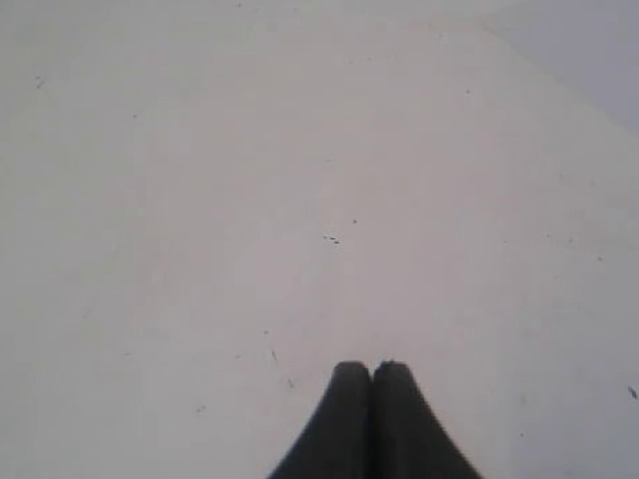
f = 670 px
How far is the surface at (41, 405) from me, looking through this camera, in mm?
About 269 millimeters.
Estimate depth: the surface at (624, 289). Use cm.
Close to 27.3 centimeters.
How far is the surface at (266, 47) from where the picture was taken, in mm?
The camera is 452 millimeters from the surface at (266, 47).
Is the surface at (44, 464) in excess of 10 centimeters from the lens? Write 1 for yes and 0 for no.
1
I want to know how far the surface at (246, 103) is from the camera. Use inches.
It's about 16.0 inches away.
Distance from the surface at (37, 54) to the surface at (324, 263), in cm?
Roughly 29.6 centimeters.
